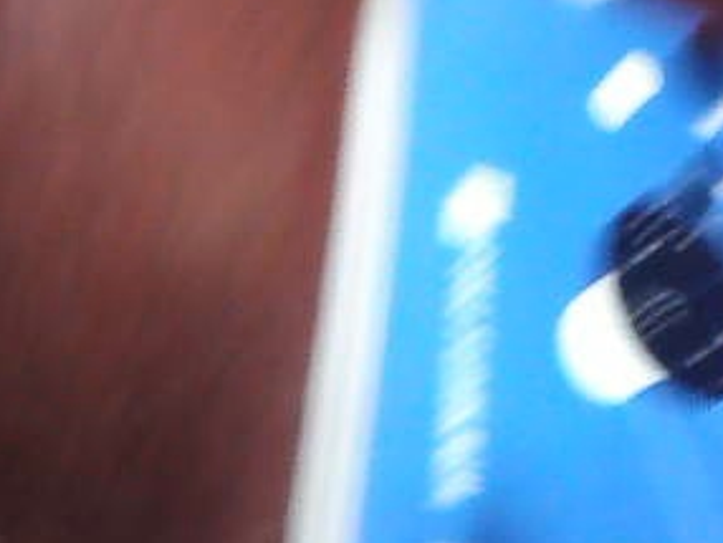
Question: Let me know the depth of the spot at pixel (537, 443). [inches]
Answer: 6.2 inches

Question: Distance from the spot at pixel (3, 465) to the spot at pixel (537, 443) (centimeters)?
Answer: 6.8 centimeters

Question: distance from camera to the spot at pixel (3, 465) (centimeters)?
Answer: 14.1 centimeters

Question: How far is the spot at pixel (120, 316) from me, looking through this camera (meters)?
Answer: 0.150 meters

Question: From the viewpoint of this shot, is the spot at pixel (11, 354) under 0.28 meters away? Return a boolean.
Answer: true

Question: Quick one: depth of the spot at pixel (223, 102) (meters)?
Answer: 0.164 meters

